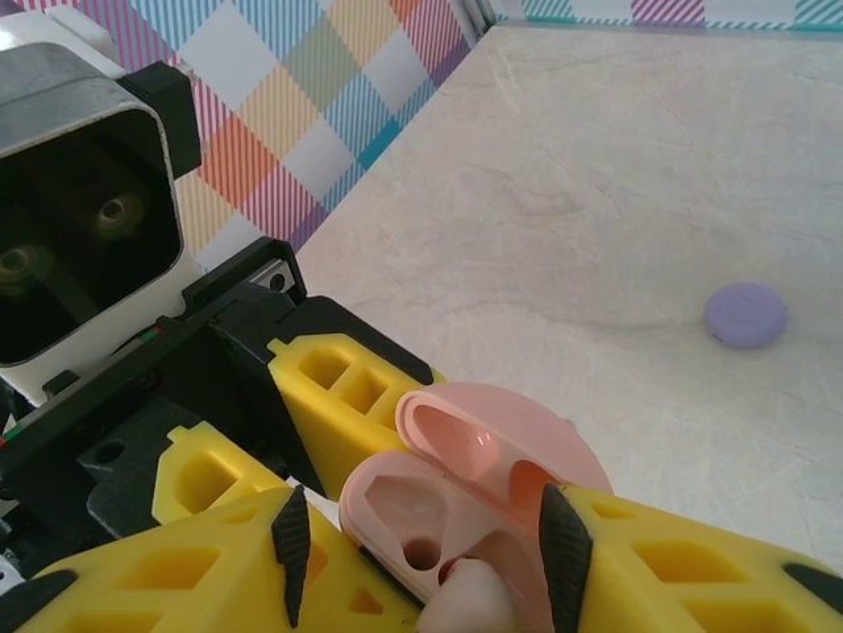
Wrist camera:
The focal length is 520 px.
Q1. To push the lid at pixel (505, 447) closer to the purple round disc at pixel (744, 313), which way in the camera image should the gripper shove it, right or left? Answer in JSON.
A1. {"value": "right"}

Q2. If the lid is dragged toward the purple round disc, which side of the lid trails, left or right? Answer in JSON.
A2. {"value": "left"}

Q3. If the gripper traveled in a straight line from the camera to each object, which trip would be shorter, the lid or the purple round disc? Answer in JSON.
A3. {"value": "the lid"}

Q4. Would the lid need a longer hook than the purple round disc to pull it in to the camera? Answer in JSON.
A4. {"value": "no"}

